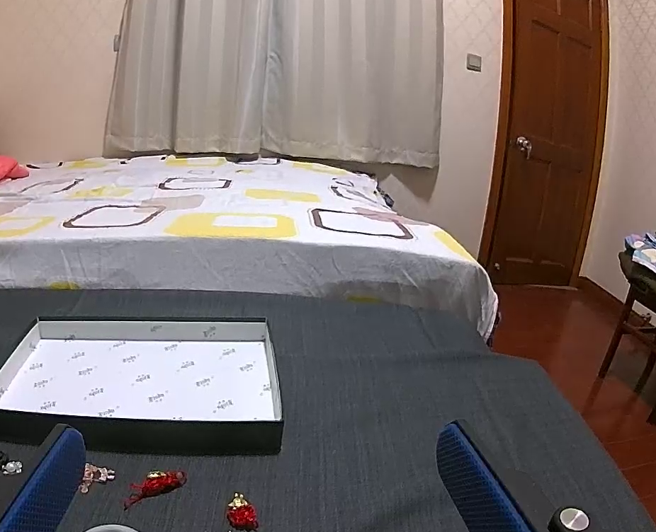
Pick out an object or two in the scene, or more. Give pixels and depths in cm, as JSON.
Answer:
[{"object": "red knot", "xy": [156, 483], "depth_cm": 30.9}, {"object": "bed", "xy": [128, 238], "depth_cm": 75.1}]

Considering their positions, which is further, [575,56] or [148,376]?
[575,56]

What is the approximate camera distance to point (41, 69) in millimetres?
1784

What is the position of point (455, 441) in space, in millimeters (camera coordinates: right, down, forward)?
(34, 43, 101)

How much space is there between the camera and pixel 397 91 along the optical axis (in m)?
2.01

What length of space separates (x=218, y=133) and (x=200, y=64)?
35.9 centimetres

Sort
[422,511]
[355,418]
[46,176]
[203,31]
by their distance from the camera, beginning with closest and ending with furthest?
1. [422,511]
2. [355,418]
3. [46,176]
4. [203,31]

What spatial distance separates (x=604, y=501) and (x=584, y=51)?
2.65m

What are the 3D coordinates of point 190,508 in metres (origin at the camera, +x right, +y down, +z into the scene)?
(-0.107, 0.197, 0.301)

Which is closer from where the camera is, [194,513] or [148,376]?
[194,513]

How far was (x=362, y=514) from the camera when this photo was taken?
0.32 metres

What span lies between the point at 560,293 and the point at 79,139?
116.24 inches

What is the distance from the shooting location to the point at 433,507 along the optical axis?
0.33 metres

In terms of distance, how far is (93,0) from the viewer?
1.72 m

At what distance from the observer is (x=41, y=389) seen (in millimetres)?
404

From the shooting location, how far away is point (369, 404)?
470 millimetres

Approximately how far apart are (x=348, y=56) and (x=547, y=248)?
1.61 meters

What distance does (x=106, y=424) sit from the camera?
339 mm
